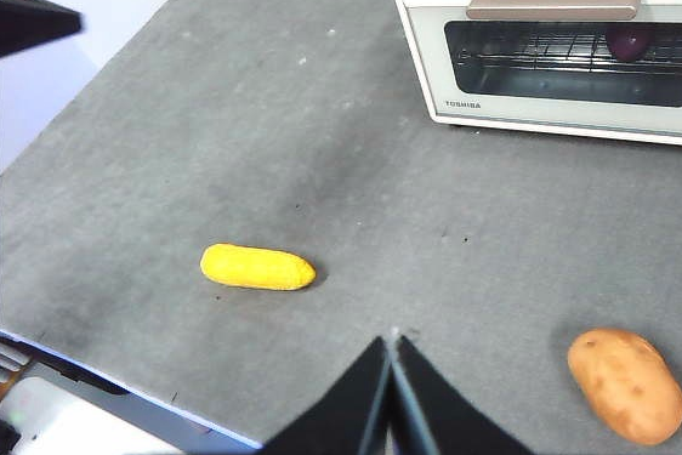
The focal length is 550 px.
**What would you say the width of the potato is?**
~6 centimeters

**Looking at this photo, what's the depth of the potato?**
~38 centimeters

